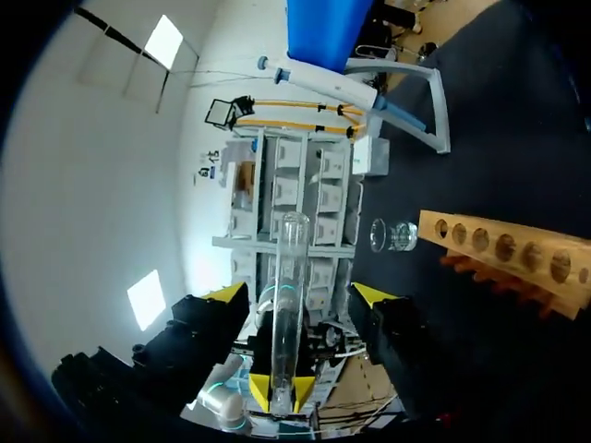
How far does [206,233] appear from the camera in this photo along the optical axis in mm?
2403

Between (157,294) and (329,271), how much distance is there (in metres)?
2.135

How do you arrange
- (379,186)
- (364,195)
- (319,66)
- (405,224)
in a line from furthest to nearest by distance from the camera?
(364,195), (379,186), (405,224), (319,66)

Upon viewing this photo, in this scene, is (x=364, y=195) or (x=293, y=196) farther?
(x=293, y=196)

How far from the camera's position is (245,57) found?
6.554 ft

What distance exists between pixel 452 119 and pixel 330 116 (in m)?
2.175

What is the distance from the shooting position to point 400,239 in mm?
328

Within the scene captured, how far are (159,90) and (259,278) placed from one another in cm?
257.6

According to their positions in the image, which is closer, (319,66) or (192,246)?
(319,66)

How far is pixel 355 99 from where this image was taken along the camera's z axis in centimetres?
18.8

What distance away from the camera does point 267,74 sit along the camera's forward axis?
2.056 m

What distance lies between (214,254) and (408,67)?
8.921 ft

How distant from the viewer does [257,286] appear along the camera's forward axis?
6.973 feet

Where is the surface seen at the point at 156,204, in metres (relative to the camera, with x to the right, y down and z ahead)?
(-1.728, -0.136, 1.896)

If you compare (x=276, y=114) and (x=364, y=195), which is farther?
(x=276, y=114)

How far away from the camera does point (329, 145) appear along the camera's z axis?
84.44 inches

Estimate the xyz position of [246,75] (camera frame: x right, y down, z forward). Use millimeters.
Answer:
(-711, -1873, 2035)

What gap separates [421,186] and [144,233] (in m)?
2.441

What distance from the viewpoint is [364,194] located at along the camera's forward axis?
65.6 centimetres

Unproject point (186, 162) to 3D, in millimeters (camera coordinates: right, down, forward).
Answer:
(-1525, -711, 2240)

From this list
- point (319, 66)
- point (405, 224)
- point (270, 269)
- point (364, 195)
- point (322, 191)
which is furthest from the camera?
point (270, 269)

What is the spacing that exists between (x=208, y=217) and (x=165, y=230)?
0.634 meters

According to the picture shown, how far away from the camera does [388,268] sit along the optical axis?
1.447ft
